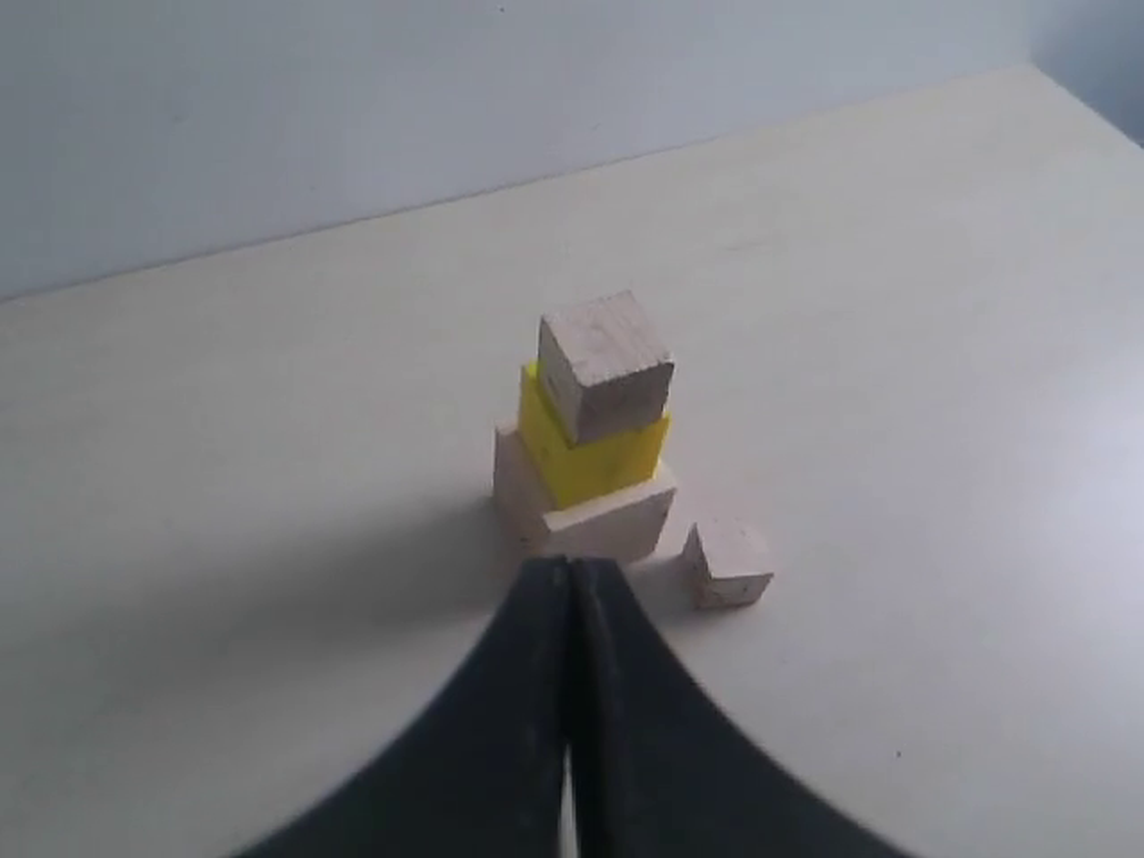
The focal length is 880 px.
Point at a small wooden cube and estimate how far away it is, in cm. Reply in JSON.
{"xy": [605, 365], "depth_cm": 40.7}
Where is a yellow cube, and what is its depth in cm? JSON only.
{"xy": [585, 472], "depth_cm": 46.3}
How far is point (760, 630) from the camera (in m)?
0.533
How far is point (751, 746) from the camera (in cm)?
7.6
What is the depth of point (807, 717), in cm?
50.3
